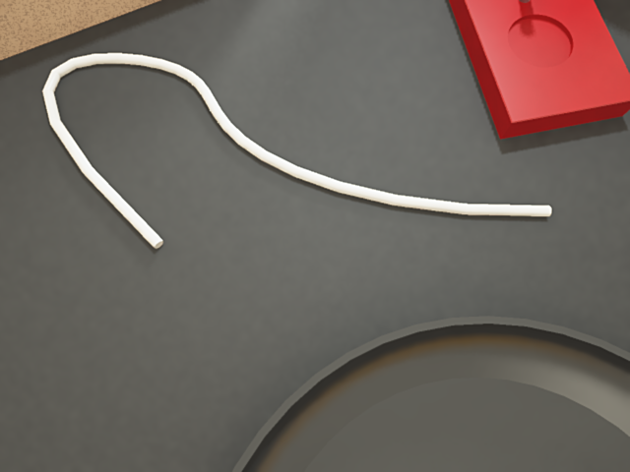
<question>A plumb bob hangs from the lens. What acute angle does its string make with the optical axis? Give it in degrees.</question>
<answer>18 deg</answer>
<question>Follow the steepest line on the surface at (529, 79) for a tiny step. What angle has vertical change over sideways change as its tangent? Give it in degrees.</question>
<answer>0 deg</answer>
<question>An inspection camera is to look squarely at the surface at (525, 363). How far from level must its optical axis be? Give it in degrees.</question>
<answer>61 deg</answer>
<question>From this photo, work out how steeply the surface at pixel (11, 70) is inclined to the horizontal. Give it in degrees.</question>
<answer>0 deg</answer>
